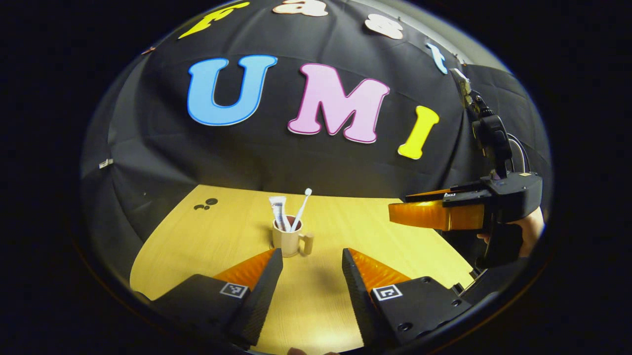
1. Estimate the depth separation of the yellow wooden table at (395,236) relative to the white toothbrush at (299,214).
10.9 centimeters
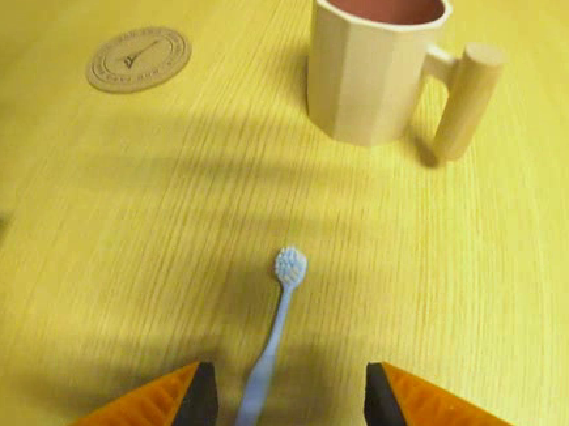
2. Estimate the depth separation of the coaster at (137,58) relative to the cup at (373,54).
12.2 centimeters
